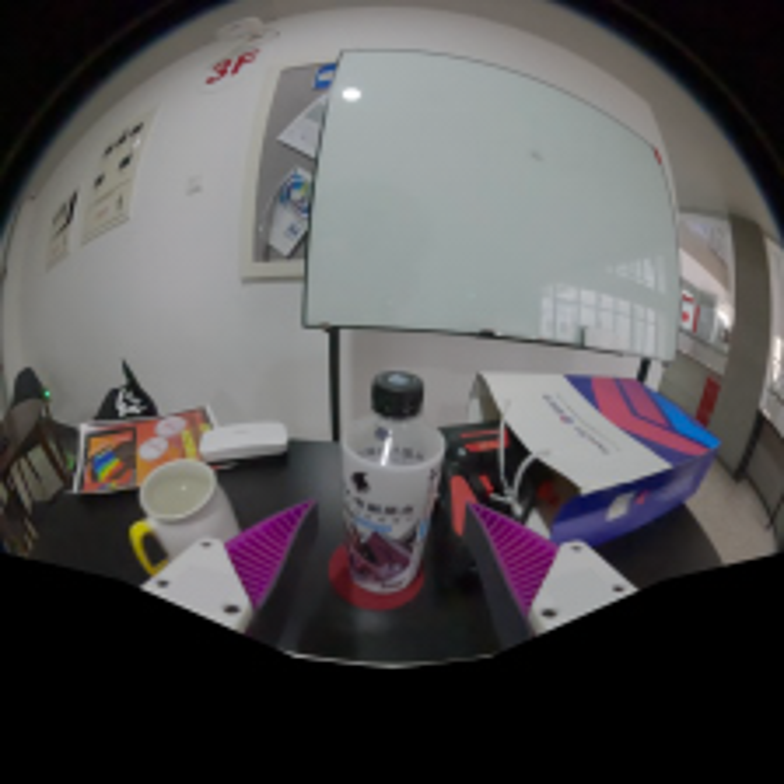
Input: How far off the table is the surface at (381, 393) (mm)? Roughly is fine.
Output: Its height is 189 millimetres.
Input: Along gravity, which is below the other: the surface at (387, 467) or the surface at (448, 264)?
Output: It's the surface at (387, 467).
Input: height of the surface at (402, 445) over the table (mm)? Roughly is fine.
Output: It's 162 millimetres up.
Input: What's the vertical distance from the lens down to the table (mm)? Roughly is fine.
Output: It's 256 millimetres up.
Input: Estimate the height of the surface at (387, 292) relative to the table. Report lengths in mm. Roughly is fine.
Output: Its height is 197 millimetres.
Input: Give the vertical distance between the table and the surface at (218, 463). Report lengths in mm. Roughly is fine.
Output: Its height is 0 millimetres.
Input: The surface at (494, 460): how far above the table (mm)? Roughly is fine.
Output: It's 48 millimetres up.
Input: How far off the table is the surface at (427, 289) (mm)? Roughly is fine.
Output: It's 211 millimetres up.
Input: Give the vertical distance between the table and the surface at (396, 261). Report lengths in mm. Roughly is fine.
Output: Its height is 266 millimetres.
